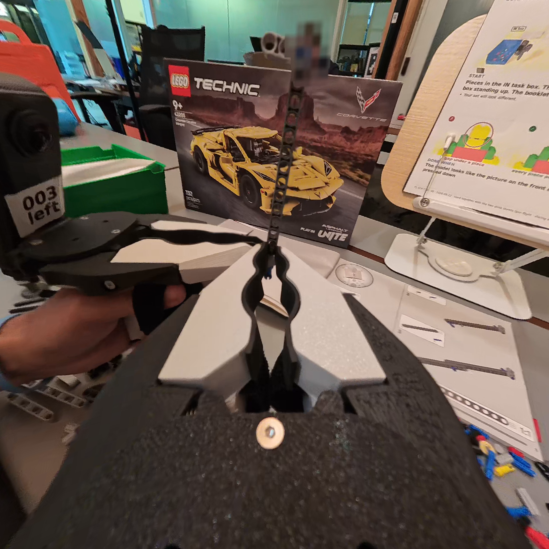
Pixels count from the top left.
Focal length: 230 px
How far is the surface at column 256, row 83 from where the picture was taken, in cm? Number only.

36.0

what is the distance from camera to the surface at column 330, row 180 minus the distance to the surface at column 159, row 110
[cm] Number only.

-54.7

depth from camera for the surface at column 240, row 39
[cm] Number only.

358.3

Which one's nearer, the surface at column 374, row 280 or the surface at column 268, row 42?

surface at column 268, row 42

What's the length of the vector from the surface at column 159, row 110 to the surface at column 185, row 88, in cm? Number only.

73.2

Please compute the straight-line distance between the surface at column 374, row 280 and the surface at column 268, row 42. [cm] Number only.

34.1

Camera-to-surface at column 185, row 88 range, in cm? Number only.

39.8

